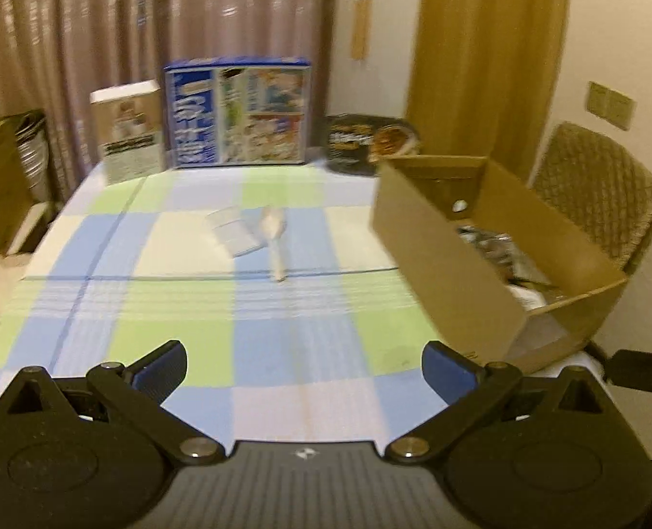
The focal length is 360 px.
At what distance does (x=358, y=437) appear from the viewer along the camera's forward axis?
30.9 cm

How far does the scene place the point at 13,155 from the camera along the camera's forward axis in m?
0.930

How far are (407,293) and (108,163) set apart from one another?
0.603m

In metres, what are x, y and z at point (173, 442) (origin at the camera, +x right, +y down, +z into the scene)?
(-0.029, 0.035, 0.060)

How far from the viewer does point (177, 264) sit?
477mm

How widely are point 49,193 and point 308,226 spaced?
148.6cm

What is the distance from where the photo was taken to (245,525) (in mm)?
42

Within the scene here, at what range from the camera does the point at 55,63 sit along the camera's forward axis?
3.468 ft

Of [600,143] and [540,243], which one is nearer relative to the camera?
[540,243]

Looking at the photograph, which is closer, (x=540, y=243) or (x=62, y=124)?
(x=540, y=243)

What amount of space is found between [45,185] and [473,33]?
174.1 cm

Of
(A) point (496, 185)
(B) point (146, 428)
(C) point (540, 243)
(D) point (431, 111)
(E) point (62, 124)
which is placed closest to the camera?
(B) point (146, 428)

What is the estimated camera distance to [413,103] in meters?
0.817

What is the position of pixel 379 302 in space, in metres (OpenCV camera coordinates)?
(0.069, 0.049, 0.461)

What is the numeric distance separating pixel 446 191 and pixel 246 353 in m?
0.418

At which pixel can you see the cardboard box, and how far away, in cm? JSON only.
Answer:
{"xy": [452, 259], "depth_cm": 37.5}

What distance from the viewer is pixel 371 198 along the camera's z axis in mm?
673

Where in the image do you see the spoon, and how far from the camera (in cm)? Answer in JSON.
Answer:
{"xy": [275, 239], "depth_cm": 54.1}

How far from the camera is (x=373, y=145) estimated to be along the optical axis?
710mm
